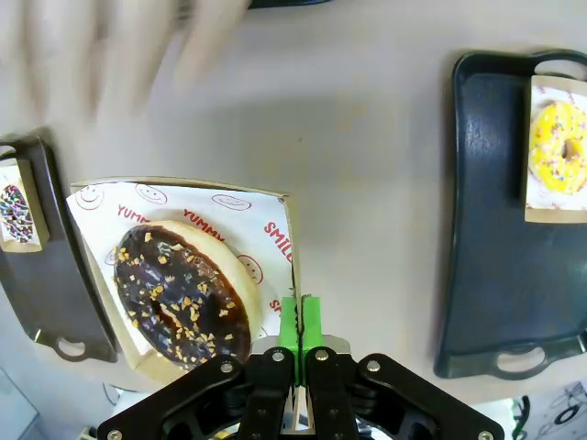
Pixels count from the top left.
Point (x=38, y=106) has a depth from the camera of 345 mm.
The dark donut located at (x=178, y=292) lies at roughly 144 mm from the camera.
Checking point (x=441, y=393) against point (x=409, y=77), the farther from the camera turns out to be point (x=409, y=77).
In this image, the depth of point (x=469, y=187) is roughly 307 mm.
Along the camera's viewing axis, point (x=182, y=149) is 342 mm out.
Point (x=197, y=38) lies at roughly 293 mm from the camera.
The estimated depth of point (x=329, y=52) from the camera is 284 mm.
